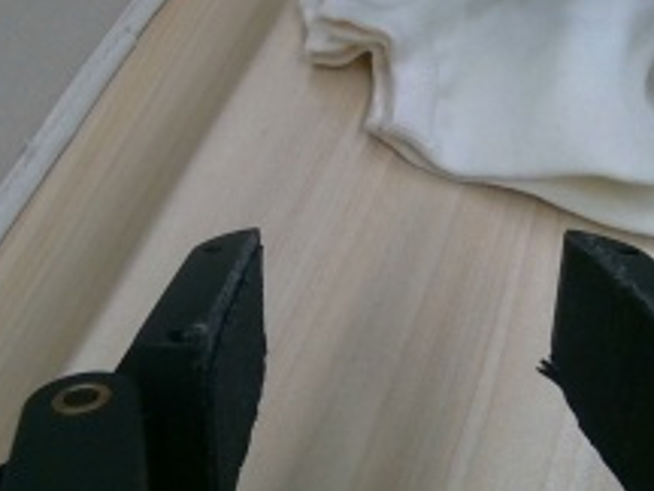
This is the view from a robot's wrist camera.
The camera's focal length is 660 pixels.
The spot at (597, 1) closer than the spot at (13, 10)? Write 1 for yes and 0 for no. 0
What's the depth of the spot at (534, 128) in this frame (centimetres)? About 20.7 centimetres from the camera.
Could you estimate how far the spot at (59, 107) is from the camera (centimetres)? 20.0 centimetres from the camera.
